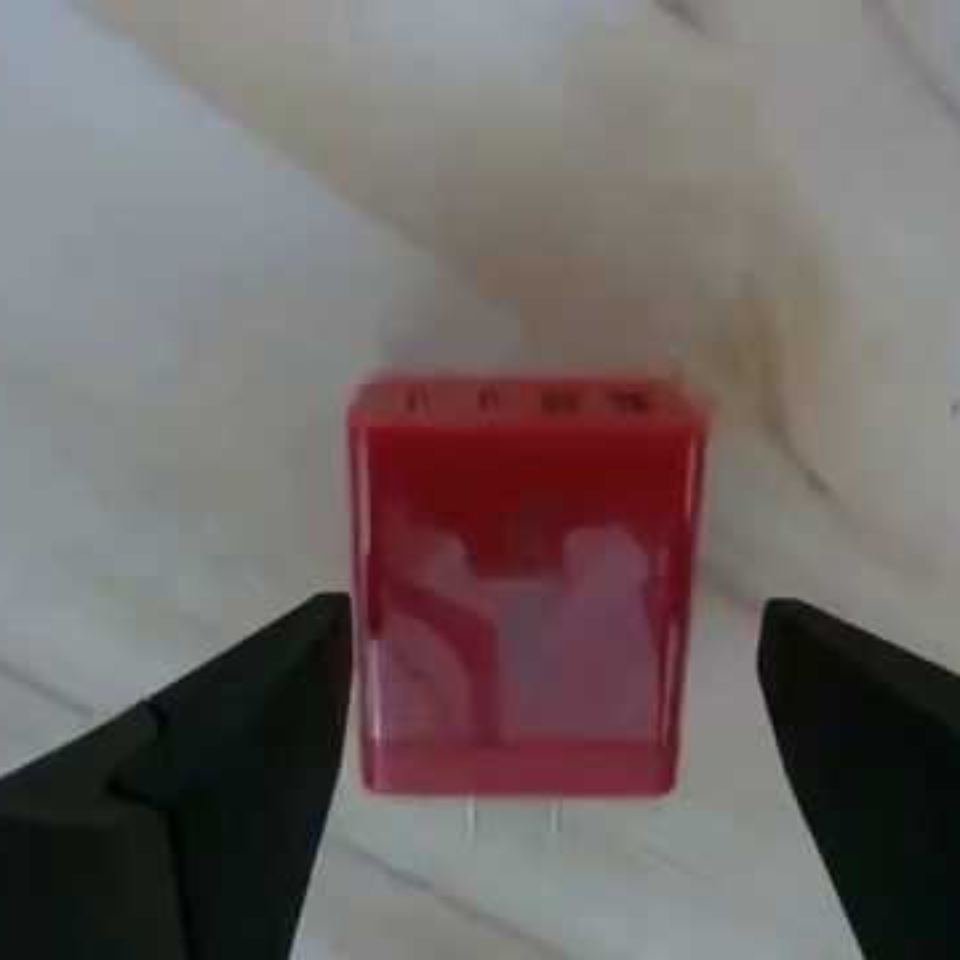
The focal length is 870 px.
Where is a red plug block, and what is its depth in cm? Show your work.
Pixel: (526, 478)
Opposite edges: (358, 588), (689, 588)
Apparent span = 689 - 358 = 331 px
Real span ≈ 3.9 cm
Distance from the camera = focal length · real span / apparent span = 870 · 3.9 / 331 = 10.3 cm
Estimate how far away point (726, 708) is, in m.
0.143
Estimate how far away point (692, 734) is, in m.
0.145
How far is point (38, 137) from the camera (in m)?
0.113
